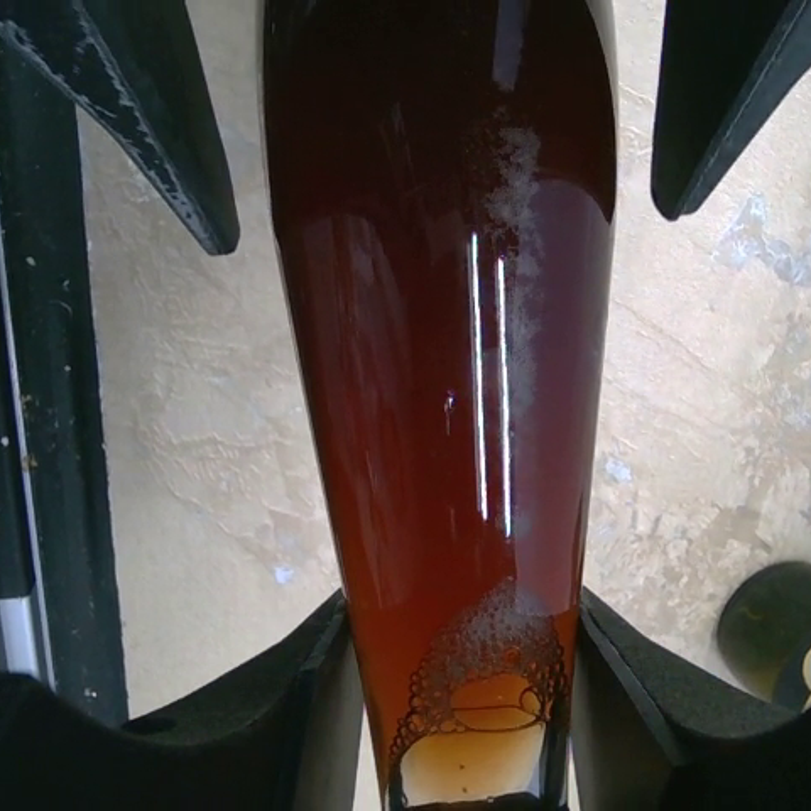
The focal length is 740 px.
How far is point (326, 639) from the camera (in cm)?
10.4
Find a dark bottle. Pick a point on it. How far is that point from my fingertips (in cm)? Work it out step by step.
Where the fingertips would meet: pixel (466, 595), depth ≈ 14.6 cm
Dark bottle: pixel (436, 100), depth ≈ 9.2 cm
Ahead = object depth - fingertip depth = 9.2 - 14.6 = -5.4 cm
Right of the fingertips ≈ -0.3 cm
Down from the fingertips ≈ -7.5 cm
Distance = sqrt(ahead^2 + right^2 + down^2) = sqrt((-5.4)^2 + (-0.3)^2 + (-7.5)^2) = 9.2 cm
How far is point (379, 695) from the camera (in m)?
0.111
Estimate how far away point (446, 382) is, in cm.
9.9
